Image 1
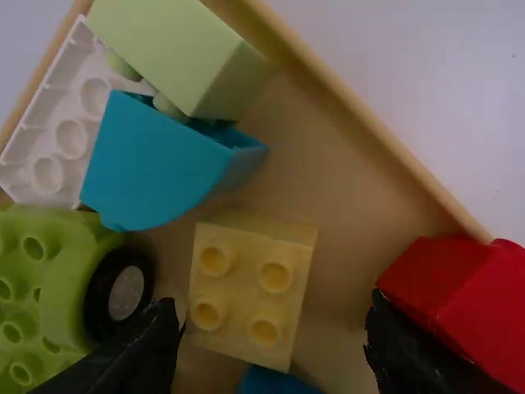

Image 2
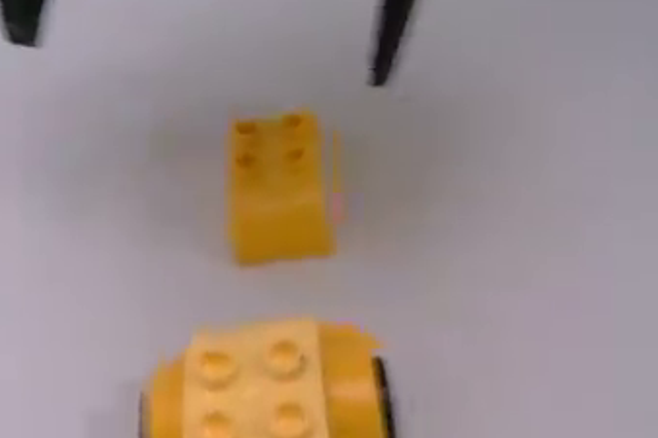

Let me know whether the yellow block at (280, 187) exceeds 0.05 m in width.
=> No.
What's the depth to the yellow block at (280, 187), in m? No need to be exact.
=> The camera is 0.24 m from the yellow block at (280, 187).
